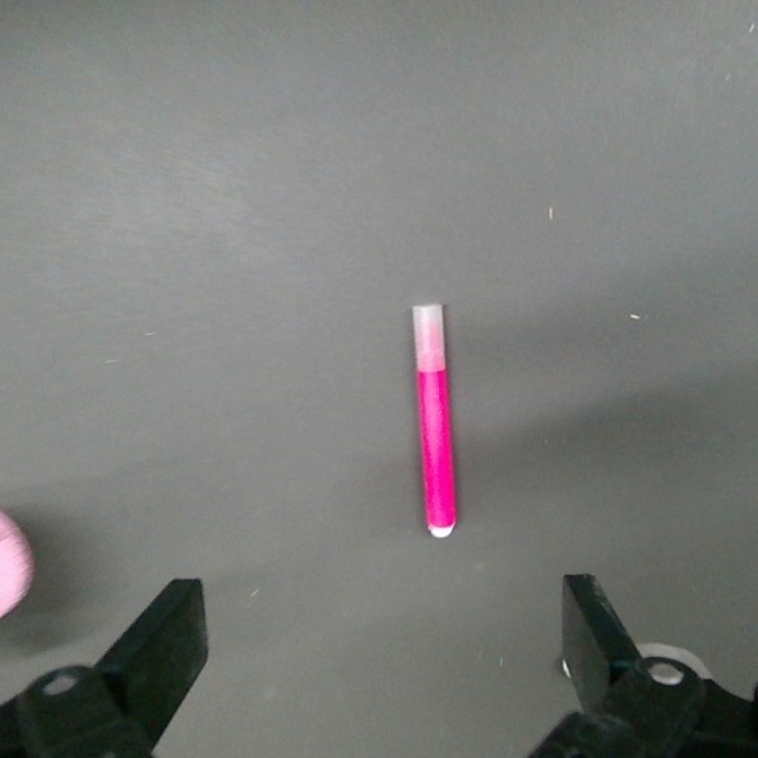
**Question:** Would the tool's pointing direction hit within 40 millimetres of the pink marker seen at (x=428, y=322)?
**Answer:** nope

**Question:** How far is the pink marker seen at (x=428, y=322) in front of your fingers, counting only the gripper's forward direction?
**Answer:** 18.1 centimetres

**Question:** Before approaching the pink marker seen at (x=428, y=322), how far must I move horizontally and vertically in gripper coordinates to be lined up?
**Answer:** 1.2 centimetres right / 8.1 centimetres up

